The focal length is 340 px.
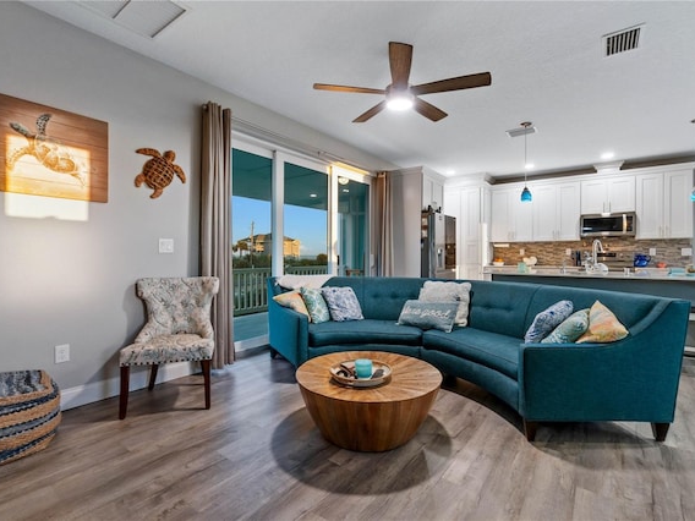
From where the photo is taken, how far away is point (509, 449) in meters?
1.99

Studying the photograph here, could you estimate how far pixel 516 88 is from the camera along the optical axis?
3.40 m

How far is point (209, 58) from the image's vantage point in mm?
3040

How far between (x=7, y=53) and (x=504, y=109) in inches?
171

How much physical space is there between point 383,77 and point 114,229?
8.98 ft

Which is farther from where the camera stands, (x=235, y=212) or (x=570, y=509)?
(x=235, y=212)

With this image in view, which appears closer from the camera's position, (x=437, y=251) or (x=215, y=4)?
(x=215, y=4)

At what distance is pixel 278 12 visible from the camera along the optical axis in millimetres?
2439

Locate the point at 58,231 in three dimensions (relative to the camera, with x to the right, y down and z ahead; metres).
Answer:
(-2.12, -0.21, 2.60)

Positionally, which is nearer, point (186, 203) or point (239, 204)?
point (186, 203)

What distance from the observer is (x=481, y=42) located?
2.69 meters

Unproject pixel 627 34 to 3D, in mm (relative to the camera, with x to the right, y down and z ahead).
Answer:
(2120, -1710, 2539)

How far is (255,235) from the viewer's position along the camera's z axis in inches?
167

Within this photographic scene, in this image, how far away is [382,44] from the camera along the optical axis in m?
2.76

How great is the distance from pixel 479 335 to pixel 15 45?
157 inches

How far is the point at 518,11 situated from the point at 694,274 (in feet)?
11.1

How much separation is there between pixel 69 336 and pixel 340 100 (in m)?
3.28

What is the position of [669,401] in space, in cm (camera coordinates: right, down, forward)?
(191, 84, 198)

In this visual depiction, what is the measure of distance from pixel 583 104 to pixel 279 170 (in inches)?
139

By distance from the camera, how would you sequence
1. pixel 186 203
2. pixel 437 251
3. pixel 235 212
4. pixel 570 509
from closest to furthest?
1. pixel 570 509
2. pixel 186 203
3. pixel 235 212
4. pixel 437 251

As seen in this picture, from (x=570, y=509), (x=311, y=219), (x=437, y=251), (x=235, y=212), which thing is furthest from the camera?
(x=437, y=251)

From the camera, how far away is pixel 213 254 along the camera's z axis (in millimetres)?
3389

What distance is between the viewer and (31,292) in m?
2.48
